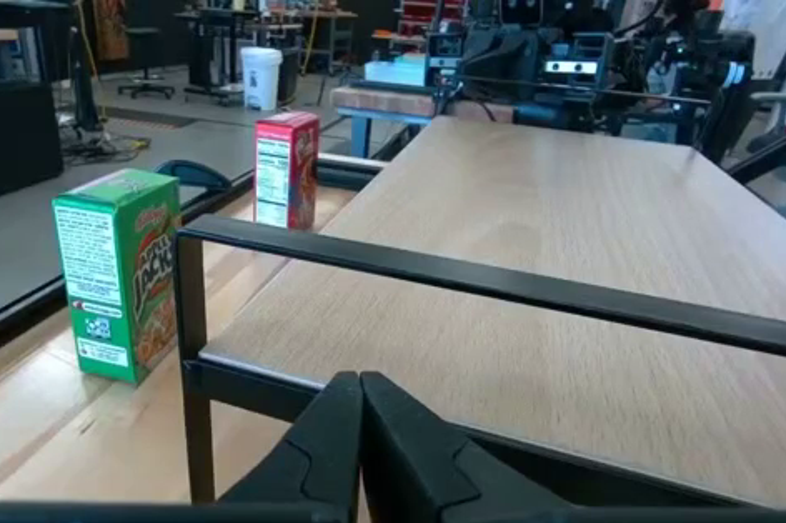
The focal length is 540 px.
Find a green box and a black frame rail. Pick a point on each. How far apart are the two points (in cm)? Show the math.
Green box: at (117, 215), depth ~ 29.9 cm
Black frame rail: at (587, 480), depth ~ 11.9 cm
Gap in the image plane ~ 19.2 cm
Depth gap = 29.9 - 11.9 = 18.0 cm
Distance = sqrt(gap in the image plane**2 + depth gap**2) = sqrt(19.2**2 + 18.0**2) = 26.3 cm
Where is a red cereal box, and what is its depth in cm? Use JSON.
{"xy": [287, 132], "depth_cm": 52.9}
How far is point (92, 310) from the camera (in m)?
0.330
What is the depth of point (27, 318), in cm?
39.9
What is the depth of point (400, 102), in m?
1.683
